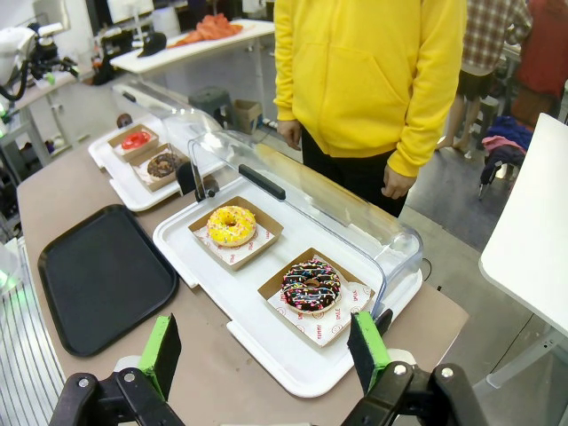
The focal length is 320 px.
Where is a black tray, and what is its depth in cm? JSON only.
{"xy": [107, 279], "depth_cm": 56.5}
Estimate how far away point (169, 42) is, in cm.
207.6
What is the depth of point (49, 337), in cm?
49.3
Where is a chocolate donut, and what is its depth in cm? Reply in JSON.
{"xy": [311, 284], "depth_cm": 49.3}
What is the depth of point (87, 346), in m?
0.460
